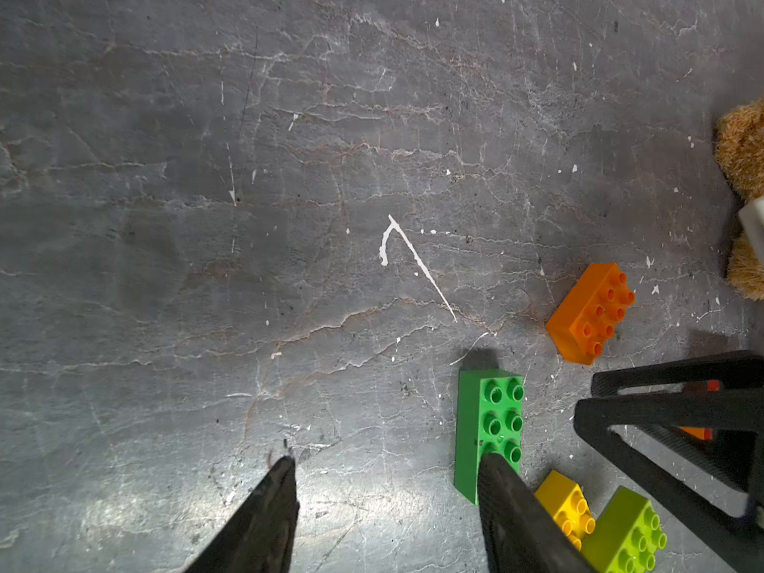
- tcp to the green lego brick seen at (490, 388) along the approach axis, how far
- Something like 0.076 m.
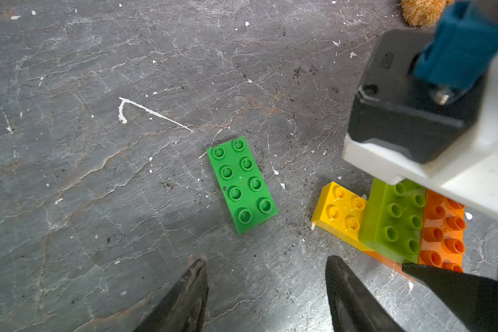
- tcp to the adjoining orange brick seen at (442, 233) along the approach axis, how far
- Something like 0.046 m.
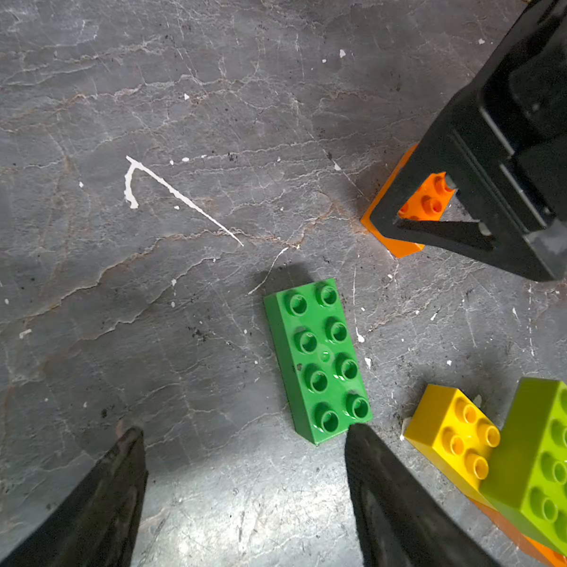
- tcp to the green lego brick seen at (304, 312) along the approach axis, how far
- Something like 0.057 m.
